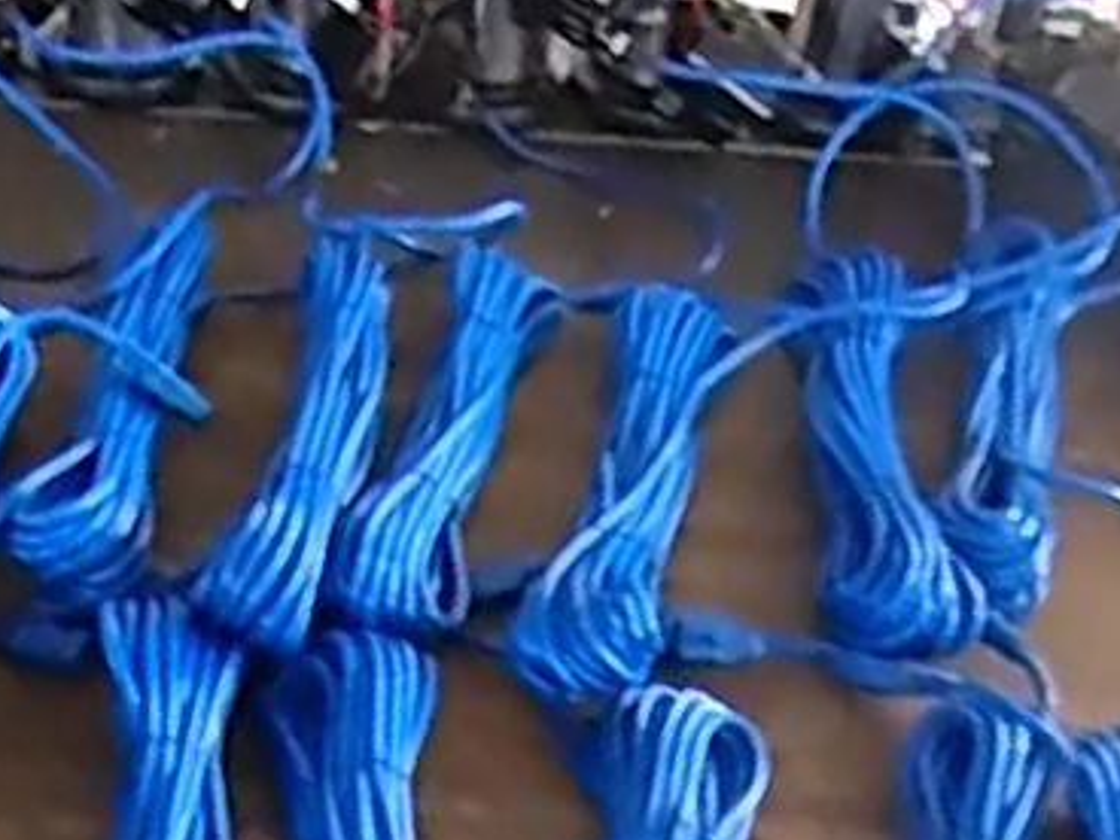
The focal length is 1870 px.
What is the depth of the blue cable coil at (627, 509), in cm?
103.8
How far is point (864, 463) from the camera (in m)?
1.05
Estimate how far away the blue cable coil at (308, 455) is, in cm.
102.6
